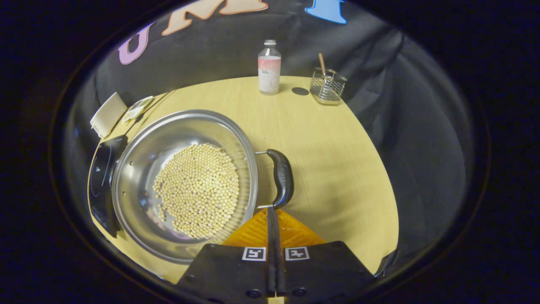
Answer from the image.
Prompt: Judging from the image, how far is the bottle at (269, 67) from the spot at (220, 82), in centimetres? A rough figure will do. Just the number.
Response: 25

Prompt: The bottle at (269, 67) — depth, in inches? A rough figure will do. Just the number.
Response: 11

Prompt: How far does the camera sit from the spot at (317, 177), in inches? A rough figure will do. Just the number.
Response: 9

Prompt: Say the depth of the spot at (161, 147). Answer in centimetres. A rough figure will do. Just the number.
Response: 22

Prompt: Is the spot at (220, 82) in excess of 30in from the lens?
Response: no

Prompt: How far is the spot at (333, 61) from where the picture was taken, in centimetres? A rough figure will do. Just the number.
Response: 35

